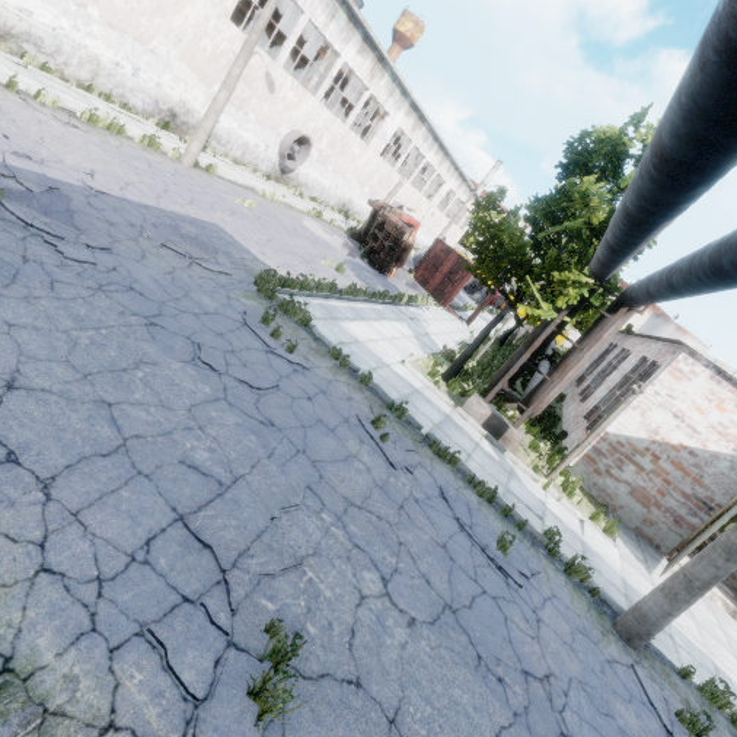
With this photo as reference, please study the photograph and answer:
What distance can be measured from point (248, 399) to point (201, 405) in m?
0.91

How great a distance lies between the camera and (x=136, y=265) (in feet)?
26.3

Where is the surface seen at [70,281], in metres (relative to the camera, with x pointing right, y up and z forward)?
(-4.26, 1.25, 6.41)

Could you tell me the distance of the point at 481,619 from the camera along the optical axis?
6.31 metres

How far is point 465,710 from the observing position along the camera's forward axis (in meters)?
4.97

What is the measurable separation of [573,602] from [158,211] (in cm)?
1186

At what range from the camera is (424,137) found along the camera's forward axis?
3864cm

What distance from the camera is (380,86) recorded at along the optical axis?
29.4 metres

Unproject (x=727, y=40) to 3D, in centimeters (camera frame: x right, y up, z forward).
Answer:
(149, 137, 190)

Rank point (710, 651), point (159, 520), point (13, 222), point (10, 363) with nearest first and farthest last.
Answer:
point (159, 520) → point (10, 363) → point (13, 222) → point (710, 651)

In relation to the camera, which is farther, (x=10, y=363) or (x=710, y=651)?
(x=710, y=651)

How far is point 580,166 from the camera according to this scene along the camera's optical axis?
12.8m

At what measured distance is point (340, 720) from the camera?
4031mm

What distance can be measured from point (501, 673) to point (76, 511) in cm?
496

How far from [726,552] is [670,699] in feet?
7.87

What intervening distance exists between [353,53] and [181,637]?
97.5 feet

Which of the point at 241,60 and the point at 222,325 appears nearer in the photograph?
the point at 222,325

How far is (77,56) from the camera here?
15409mm

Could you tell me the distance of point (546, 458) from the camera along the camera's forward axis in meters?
14.3

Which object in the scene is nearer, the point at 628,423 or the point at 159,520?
the point at 159,520

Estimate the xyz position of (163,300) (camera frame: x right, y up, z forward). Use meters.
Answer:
(-3.47, 1.17, 7.66)

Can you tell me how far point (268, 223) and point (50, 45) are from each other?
919 centimetres

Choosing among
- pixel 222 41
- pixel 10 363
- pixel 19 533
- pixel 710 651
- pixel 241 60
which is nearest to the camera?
pixel 19 533
